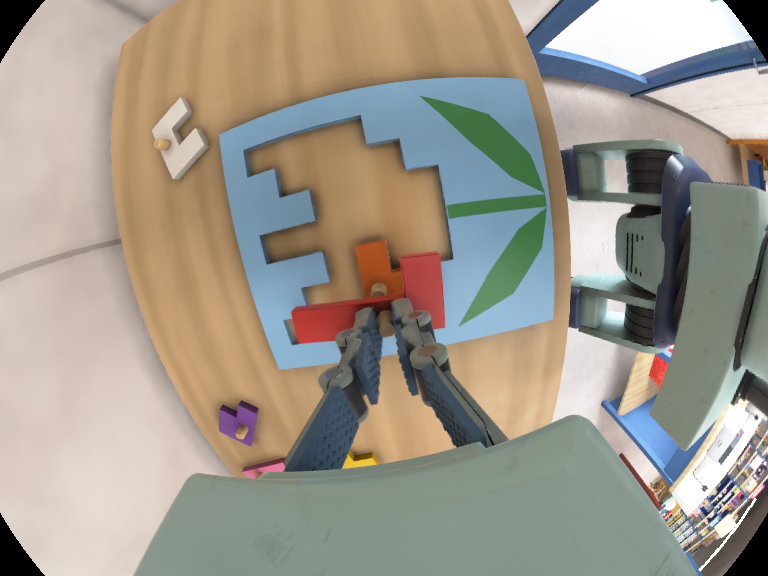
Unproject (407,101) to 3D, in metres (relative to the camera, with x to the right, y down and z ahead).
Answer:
(0.020, -0.160, 0.191)

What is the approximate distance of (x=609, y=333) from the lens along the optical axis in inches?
14.35

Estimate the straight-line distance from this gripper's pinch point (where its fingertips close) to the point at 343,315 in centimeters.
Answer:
3.7

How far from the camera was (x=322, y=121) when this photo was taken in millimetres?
196

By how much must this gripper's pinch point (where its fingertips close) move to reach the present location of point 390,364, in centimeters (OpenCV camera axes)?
(0.5, 5.5, 11.4)

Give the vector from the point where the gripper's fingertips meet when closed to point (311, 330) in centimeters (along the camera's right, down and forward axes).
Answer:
(-5.5, 0.4, 2.3)

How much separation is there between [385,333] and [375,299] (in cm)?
2.9

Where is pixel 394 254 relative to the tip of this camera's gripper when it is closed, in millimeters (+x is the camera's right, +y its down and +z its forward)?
(7, -58, 70)

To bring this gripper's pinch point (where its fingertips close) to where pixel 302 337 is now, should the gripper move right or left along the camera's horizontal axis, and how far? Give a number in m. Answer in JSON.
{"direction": "left", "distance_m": 0.063}

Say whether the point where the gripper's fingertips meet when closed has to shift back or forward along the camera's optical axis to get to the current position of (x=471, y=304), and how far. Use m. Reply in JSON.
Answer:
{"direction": "forward", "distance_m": 0.074}

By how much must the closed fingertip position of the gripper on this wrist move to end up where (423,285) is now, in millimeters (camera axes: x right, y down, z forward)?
(25, -29, 13)

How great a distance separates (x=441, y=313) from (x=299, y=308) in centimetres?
10.4

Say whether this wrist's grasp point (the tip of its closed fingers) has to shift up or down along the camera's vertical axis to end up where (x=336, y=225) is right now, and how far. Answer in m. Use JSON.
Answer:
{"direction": "up", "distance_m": 0.083}

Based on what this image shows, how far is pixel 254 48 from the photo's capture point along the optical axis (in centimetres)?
18.2

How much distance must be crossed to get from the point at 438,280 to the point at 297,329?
0.11m

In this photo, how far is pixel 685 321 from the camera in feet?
0.47

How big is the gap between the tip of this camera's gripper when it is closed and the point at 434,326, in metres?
0.04

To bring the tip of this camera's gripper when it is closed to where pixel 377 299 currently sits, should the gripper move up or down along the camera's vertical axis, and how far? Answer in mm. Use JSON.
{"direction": "up", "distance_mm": 20}

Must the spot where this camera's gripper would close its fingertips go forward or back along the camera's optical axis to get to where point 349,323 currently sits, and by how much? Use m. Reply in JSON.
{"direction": "forward", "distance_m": 0.021}

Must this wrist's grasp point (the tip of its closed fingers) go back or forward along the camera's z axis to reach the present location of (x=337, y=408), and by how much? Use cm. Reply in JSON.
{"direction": "back", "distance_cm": 7.2}
